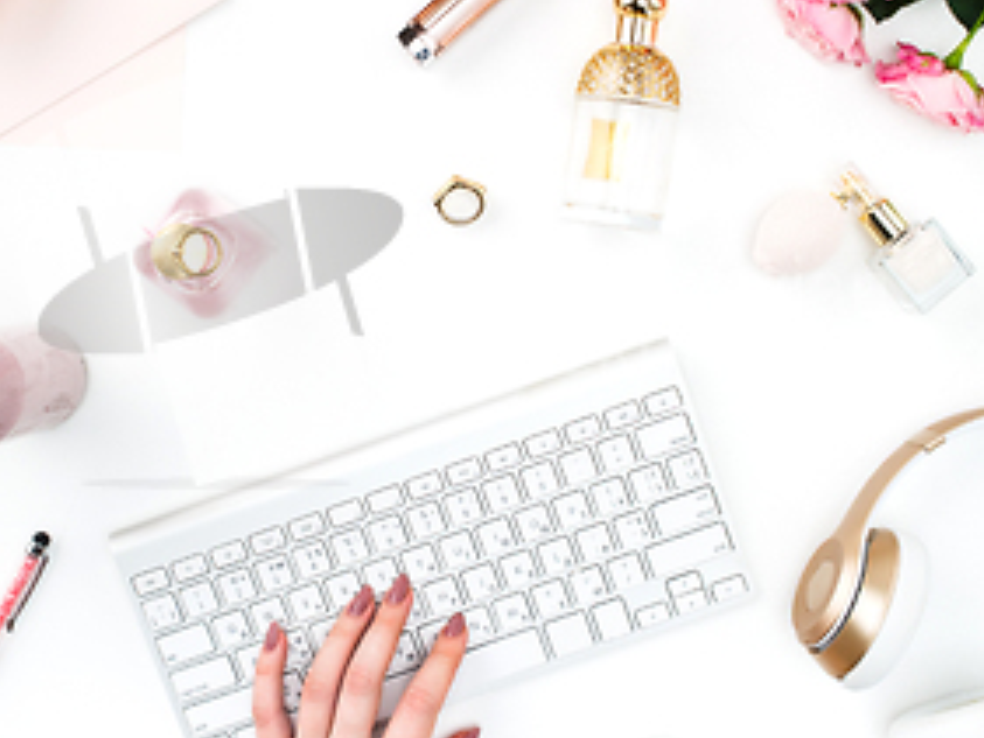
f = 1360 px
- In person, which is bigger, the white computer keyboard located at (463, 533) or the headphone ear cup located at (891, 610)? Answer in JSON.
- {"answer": "white computer keyboard"}
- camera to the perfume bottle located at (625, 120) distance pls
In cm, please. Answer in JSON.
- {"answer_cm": 62.3}
